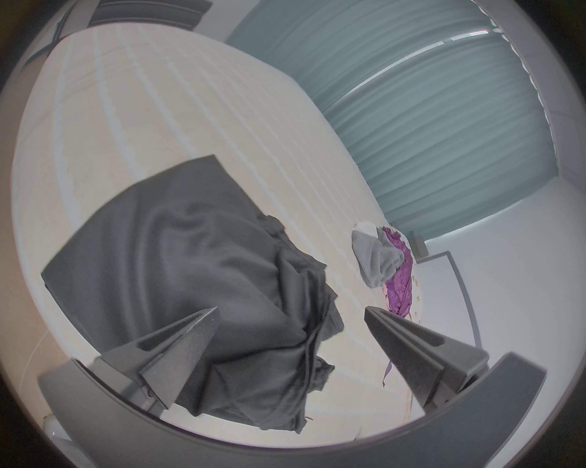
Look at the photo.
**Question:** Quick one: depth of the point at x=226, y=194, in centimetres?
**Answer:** 17.8 centimetres

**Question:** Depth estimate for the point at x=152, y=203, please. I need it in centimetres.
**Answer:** 11.2 centimetres

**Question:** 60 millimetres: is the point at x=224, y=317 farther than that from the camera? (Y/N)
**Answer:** Y

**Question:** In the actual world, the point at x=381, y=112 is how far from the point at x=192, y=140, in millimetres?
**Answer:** 1567 millimetres

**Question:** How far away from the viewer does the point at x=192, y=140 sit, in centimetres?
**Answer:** 17.5 centimetres

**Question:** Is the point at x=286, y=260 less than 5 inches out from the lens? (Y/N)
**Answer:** N

